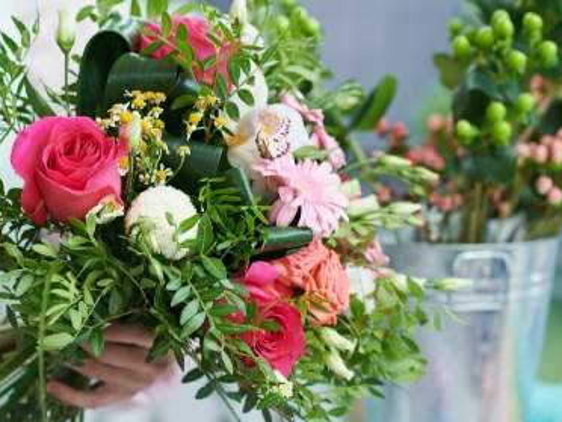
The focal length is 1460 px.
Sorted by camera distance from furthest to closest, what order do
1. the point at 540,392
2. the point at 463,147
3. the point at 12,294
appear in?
the point at 540,392, the point at 463,147, the point at 12,294

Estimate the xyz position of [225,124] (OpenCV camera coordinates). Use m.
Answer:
(-0.04, -0.07, 1.11)

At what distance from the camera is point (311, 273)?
3.64 ft

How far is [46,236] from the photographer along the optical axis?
3.89 ft

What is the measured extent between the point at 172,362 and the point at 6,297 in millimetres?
314

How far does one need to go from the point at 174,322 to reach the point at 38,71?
518mm

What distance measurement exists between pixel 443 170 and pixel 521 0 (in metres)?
0.19

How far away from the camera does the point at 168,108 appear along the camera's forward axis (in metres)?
1.14

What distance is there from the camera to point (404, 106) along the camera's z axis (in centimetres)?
607

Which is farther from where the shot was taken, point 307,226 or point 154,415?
point 154,415

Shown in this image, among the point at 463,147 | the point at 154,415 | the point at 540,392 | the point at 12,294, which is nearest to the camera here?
the point at 12,294

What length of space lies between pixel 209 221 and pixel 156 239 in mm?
46

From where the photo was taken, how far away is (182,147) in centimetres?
109

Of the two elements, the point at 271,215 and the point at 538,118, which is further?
the point at 538,118

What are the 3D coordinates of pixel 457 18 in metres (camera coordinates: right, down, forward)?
(0.18, -0.20, 1.53)

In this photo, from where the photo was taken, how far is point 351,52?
23.2 feet

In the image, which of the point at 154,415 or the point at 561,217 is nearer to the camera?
the point at 561,217

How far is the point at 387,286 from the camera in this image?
124 centimetres

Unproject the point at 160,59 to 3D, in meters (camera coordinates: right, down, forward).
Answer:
(-0.09, -0.12, 1.14)

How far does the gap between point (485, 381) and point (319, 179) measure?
1.51 feet

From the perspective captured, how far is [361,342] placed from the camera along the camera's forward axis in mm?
1205

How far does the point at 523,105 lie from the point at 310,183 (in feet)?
1.27

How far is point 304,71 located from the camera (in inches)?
49.0
